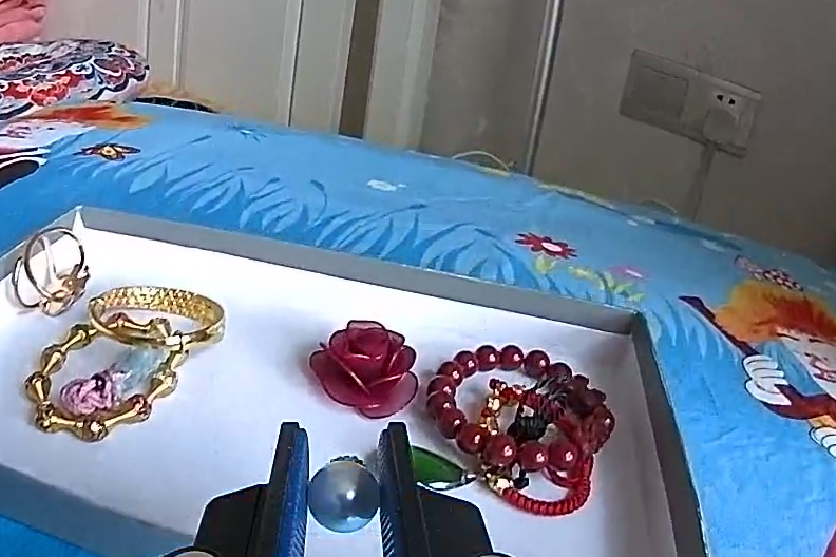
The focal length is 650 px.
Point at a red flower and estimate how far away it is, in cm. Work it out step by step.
Location: (365, 363)
Endpoints: (337, 330), (399, 409)
Span in the image = sqrt((399 - 337)^2 + (409 - 330)^2) = 100 px
Real span: about 4.0 cm
Distance = focal length * real span / span in the image = 650 * 4.0 / 100 = 26.0 cm
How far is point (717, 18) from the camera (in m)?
0.657
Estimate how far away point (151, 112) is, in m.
0.556
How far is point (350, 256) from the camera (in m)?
0.308
